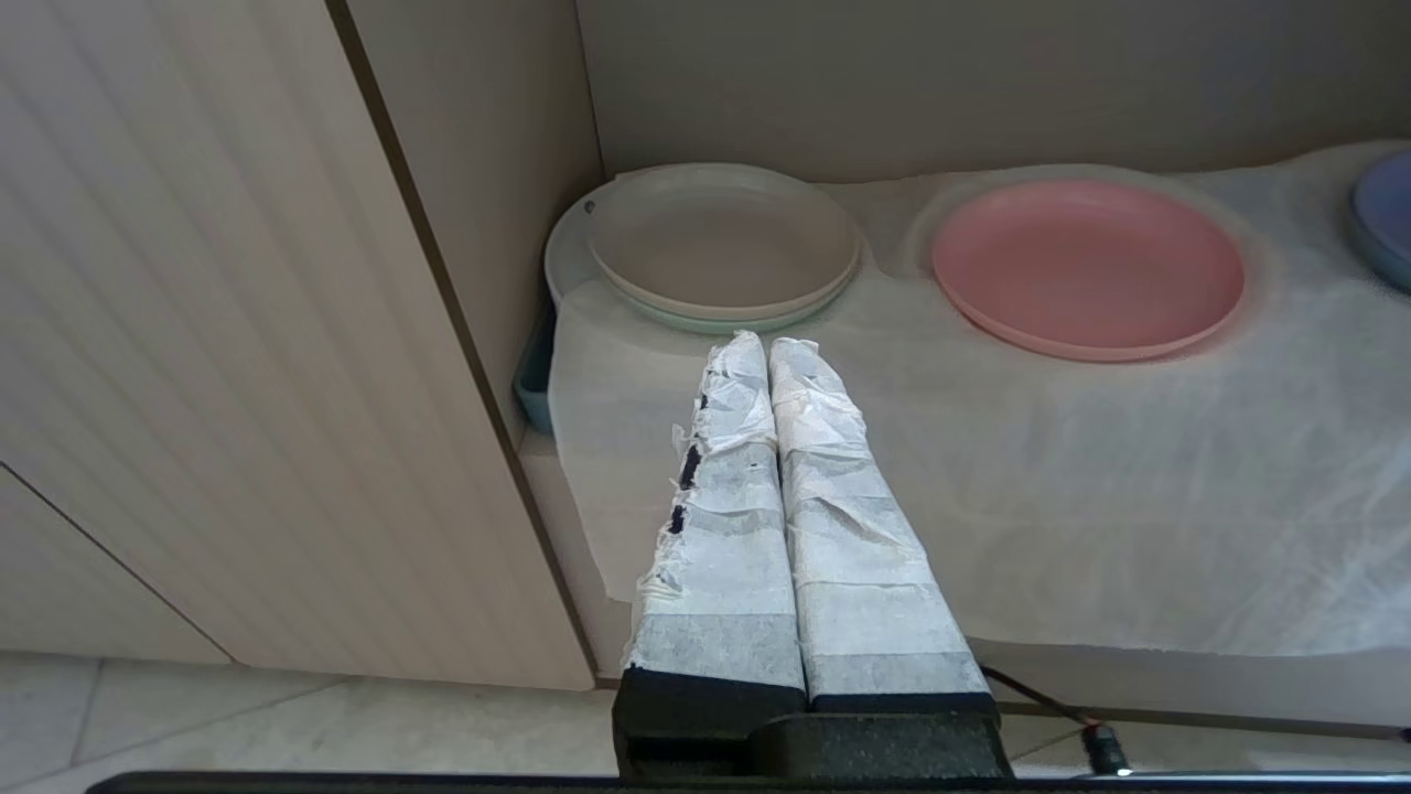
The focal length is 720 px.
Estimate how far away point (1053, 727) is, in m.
0.715
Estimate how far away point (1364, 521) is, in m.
0.437
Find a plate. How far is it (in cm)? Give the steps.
Position in the image: (1089, 269)
Opposite edges: (934, 270), (1245, 270)
Apparent size = 1245 − 934 = 311 px
True size ≈ 19.2 cm
Distance from the camera = focal length × true size / apparent size = 720 × 19.2 / 311 = 44.5 cm
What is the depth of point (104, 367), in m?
0.416
